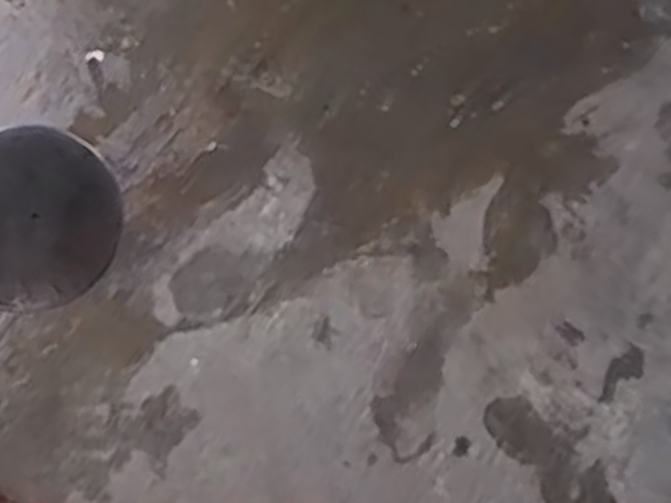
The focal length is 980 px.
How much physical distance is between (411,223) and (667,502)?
1.749 ft

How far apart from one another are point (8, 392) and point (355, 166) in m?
0.627

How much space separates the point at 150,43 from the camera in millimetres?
1620

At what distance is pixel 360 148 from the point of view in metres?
1.584

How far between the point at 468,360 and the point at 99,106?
70.9cm

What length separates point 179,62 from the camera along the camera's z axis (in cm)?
161.1

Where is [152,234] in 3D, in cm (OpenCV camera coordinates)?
(-28.5, -2.9, 151.4)

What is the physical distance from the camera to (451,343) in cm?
150.0

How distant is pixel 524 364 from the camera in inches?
58.63

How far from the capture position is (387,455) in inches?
57.40

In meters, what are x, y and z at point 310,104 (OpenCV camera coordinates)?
(-0.043, -0.244, 1.604)

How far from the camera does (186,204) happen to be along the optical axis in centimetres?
153.4

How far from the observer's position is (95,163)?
0.413 m

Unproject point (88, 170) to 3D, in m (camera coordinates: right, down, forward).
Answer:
(-0.105, -0.035, 0.411)

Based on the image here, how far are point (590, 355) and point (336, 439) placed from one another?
1.288 feet

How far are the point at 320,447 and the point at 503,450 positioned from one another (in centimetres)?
26.2

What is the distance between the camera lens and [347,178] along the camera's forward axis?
5.159ft
